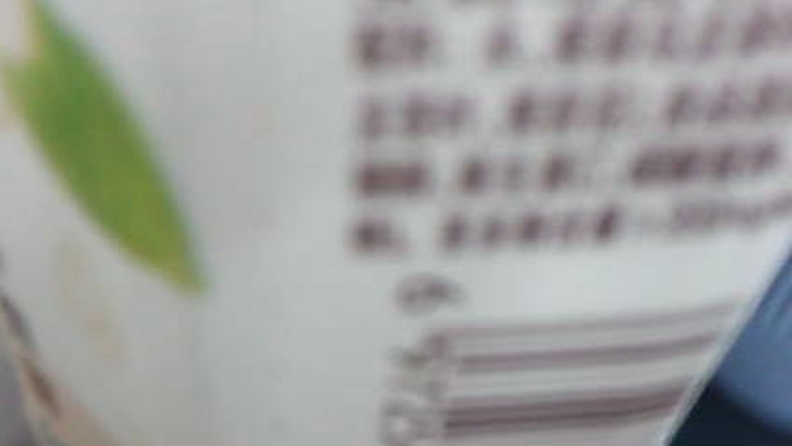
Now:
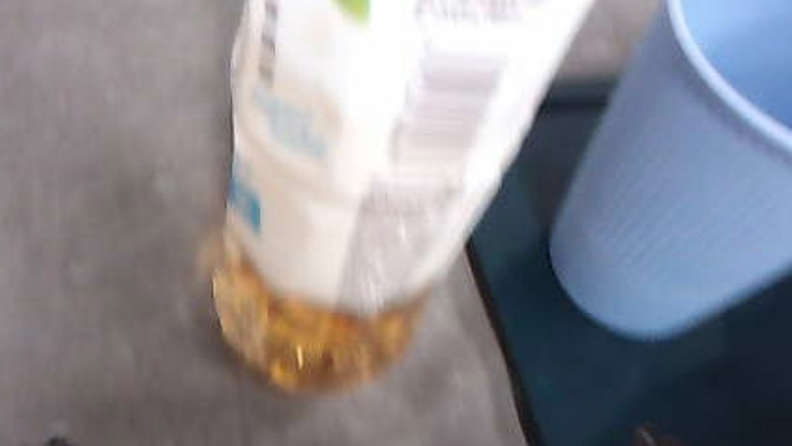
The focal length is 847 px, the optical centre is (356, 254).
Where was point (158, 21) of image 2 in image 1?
hidden
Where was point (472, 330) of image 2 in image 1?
out of view
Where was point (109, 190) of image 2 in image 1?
hidden
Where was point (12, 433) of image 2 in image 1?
out of view
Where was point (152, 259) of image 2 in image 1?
out of view
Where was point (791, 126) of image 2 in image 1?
out of view
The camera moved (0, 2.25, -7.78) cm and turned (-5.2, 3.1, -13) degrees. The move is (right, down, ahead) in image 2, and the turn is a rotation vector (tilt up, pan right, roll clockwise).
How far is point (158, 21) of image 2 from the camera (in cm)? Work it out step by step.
In image 1: hidden, so can't triangulate
Depth by eye ≈ 31.9 cm
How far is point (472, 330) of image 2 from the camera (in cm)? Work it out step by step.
In image 1: out of view, so can't triangulate
Depth by eye ≈ 27.2 cm
